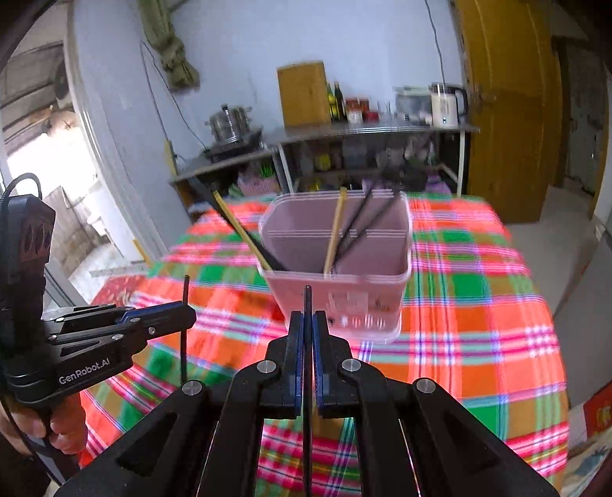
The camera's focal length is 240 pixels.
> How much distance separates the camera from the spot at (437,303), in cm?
In camera coordinates, the spot at (437,303) has a depth of 27.4 centimetres.
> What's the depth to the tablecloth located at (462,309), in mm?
The distance from the camera to the tablecloth located at (462,309) is 254 millimetres.
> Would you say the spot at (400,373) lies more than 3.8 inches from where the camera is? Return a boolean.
True
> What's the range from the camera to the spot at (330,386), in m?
Along the camera's viewing axis, the spot at (330,386) is 0.070 metres out.
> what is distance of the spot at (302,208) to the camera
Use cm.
The spot at (302,208) has a depth from the camera of 28.0 centimetres.
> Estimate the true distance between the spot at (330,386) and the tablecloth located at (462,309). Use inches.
The actual distance between the spot at (330,386) and the tablecloth located at (462,309) is close to 10.6 inches.
